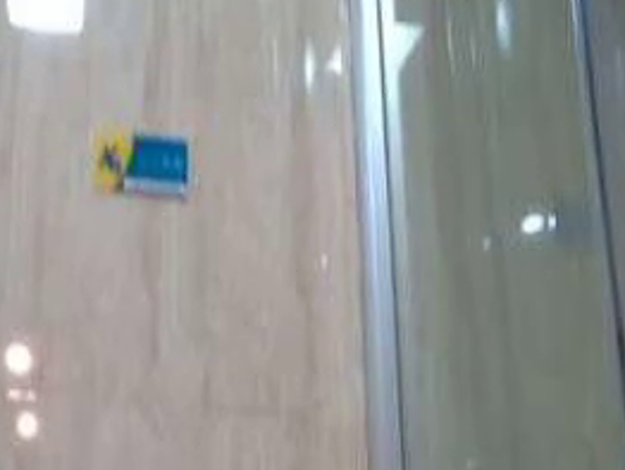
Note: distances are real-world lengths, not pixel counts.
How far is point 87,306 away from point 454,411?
0.461m

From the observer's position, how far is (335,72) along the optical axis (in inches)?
43.90

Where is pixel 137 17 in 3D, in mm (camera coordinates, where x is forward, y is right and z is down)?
(1042, -235, -216)

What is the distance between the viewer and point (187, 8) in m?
1.070

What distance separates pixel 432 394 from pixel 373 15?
1.319ft

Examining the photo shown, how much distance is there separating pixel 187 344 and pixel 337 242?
228 mm

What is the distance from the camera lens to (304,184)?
3.425ft

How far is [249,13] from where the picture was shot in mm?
1100

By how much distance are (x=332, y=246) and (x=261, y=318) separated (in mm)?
125

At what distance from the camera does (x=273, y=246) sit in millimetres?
1000

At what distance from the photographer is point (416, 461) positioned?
947mm

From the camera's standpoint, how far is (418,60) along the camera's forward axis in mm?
1124

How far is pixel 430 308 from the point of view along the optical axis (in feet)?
3.357

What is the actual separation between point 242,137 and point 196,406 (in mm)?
284

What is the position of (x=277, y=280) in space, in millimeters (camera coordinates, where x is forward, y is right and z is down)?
(988, -46, 43)

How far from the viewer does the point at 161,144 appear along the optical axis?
0.996 metres

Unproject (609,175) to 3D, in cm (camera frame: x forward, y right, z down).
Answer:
(67.6, 22.6, -3.1)
